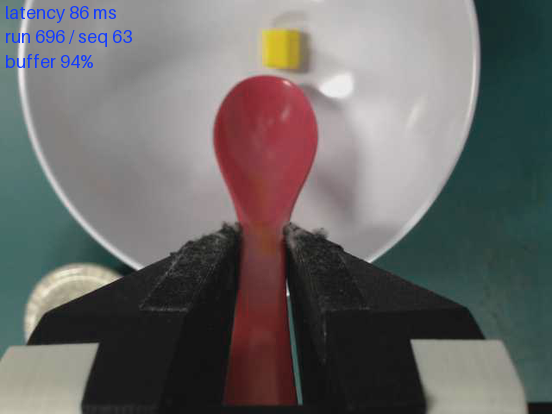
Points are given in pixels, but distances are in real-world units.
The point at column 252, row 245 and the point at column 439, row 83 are 3.4 inches apart.
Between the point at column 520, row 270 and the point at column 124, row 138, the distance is 7.2 inches.
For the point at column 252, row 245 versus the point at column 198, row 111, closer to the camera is the point at column 252, row 245.
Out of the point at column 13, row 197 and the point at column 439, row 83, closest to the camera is the point at column 439, row 83.
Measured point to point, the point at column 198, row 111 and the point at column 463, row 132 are 4.6 inches apart.
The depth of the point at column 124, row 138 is 9.0 inches.
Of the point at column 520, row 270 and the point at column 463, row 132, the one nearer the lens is the point at column 463, row 132.
